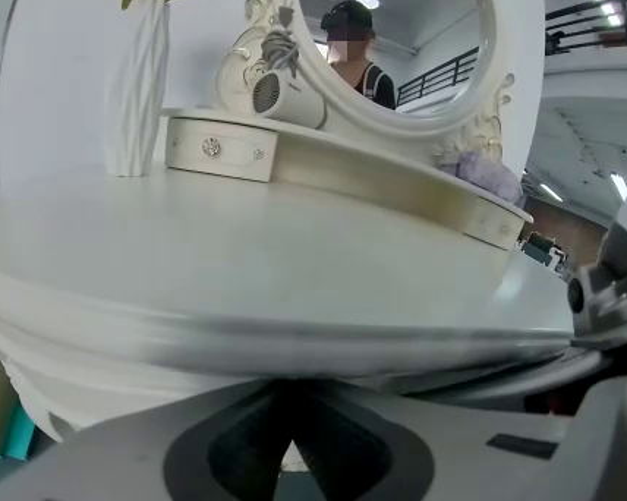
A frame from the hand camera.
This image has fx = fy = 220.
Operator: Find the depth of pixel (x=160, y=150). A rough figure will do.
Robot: 276 millimeters
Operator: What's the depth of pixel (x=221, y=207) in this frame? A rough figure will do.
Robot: 158 millimeters
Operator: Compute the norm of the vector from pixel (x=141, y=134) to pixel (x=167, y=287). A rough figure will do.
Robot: 214 millimeters
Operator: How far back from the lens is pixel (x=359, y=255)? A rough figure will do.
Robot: 146 millimeters
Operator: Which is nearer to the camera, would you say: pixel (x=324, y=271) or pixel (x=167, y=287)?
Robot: Pixel (x=167, y=287)
